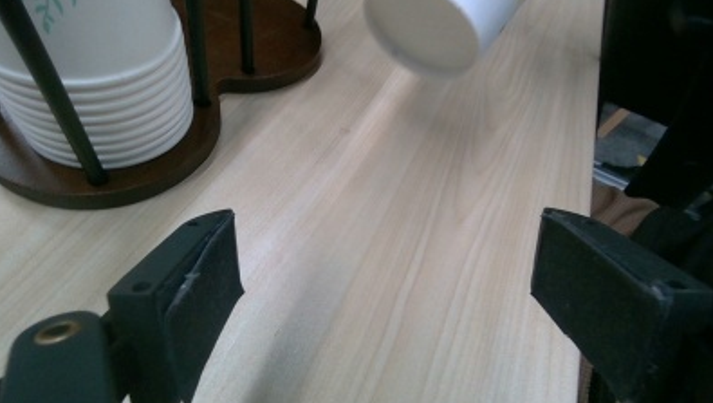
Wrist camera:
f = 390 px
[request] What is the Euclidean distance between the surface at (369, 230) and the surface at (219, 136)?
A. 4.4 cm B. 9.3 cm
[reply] B.
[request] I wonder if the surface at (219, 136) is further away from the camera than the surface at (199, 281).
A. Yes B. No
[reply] A.
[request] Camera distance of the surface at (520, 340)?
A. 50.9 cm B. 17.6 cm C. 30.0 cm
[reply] B.
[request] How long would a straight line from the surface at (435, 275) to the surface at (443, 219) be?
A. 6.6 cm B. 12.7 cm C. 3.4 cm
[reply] C.
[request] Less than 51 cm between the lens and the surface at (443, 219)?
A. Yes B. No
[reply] A.
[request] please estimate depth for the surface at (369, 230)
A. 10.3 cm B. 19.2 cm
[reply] B.
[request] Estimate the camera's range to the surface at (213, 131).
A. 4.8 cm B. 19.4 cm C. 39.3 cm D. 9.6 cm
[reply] B.
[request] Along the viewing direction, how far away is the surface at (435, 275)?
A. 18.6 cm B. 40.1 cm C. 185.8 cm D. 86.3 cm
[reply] A.
